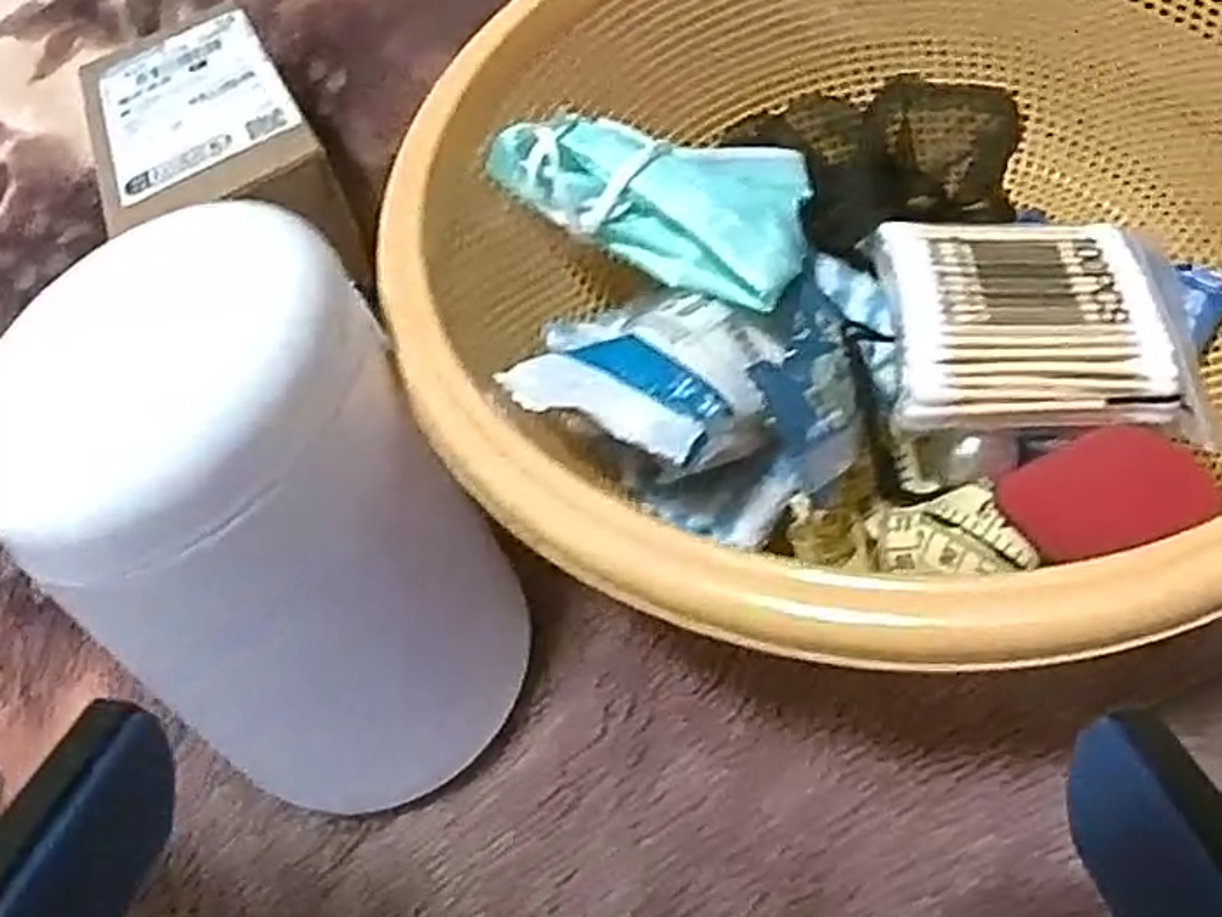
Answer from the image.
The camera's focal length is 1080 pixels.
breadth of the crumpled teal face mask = 0.037 m
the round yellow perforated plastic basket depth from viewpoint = 0.275 m
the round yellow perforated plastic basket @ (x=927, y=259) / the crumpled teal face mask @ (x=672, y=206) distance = 0.069 m
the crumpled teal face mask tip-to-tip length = 0.088 m
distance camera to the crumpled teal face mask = 0.279 m
